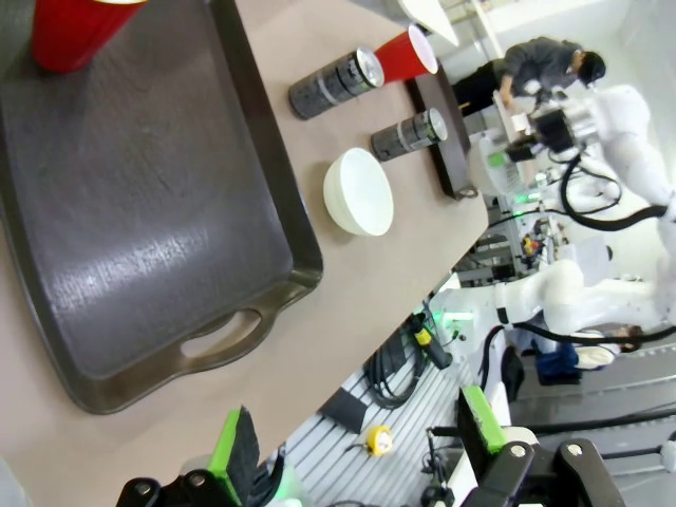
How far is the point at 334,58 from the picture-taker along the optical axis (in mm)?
561

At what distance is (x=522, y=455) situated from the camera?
0.275ft

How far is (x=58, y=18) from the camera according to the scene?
0.162 m

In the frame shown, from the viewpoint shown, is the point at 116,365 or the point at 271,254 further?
the point at 271,254

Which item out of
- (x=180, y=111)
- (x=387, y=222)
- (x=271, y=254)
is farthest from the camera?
(x=387, y=222)

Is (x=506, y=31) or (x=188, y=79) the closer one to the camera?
(x=188, y=79)

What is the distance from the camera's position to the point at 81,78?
0.791 ft

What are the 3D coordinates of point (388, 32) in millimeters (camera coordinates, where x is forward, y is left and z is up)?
(778, -117, 528)

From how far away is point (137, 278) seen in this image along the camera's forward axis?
270 mm

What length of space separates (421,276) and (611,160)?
43.4cm

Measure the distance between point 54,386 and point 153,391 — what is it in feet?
0.246

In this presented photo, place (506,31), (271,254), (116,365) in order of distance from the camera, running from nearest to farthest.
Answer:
1. (116,365)
2. (271,254)
3. (506,31)

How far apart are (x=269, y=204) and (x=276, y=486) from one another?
37.2cm

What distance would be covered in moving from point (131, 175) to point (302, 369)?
25.7 centimetres

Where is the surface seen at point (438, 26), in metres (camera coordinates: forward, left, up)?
(1.291, -0.402, 0.923)

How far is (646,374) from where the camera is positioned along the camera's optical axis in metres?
2.615

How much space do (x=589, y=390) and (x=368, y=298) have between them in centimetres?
343.6

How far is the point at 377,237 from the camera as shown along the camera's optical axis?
0.565 metres

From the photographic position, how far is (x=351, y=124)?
0.563 metres

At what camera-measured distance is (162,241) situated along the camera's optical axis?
29.2 cm

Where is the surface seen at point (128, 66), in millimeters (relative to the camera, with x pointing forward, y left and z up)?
(278, 188, 174)

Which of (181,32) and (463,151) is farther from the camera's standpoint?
(463,151)

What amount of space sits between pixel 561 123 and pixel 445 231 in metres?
0.332
